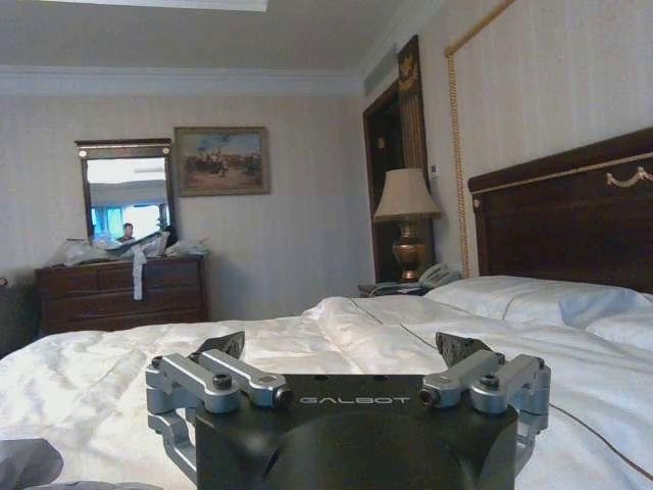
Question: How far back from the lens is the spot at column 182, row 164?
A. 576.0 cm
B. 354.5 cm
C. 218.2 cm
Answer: B.

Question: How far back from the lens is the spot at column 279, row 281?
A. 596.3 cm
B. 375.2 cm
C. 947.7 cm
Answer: B.

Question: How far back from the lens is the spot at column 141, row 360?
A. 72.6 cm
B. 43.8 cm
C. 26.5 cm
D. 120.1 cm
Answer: D.

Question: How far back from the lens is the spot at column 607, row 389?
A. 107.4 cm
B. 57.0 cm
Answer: B.

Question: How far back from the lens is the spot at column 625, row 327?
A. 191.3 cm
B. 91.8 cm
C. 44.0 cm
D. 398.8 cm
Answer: B.

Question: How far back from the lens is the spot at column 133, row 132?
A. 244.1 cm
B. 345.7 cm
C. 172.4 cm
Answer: B.

